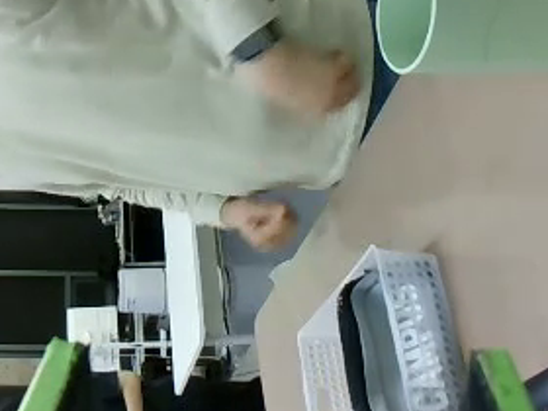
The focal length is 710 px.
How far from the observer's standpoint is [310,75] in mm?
834

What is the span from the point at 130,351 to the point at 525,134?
476.3 cm

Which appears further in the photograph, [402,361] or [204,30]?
[204,30]

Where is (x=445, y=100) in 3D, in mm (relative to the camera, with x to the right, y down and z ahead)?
(179, -107, 713)

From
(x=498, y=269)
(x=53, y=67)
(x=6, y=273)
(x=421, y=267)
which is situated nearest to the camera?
(x=498, y=269)

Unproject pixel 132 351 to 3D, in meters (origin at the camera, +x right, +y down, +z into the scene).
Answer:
(-1.028, 1.080, 5.031)

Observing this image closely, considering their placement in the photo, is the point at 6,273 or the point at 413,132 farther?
the point at 6,273

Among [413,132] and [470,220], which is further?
[413,132]

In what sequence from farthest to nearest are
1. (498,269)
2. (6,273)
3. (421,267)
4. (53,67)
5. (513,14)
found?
(6,273) → (53,67) → (421,267) → (498,269) → (513,14)

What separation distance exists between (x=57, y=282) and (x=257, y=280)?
253.8 cm

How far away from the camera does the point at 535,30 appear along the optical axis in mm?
452

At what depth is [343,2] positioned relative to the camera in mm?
914

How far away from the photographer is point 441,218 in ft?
2.380

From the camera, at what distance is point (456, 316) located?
696mm

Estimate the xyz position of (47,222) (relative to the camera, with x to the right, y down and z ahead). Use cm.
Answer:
(-204.5, 17.0, 617.3)

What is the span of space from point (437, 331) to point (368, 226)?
0.791ft

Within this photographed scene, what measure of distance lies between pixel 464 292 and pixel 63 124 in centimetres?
54.9

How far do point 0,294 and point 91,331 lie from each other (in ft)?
5.031

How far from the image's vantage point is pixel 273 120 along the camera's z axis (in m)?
0.952

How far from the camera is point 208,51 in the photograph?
0.894 meters

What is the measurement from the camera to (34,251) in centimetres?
614.7

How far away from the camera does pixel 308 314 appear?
1.124 meters

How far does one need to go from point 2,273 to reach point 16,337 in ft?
2.017
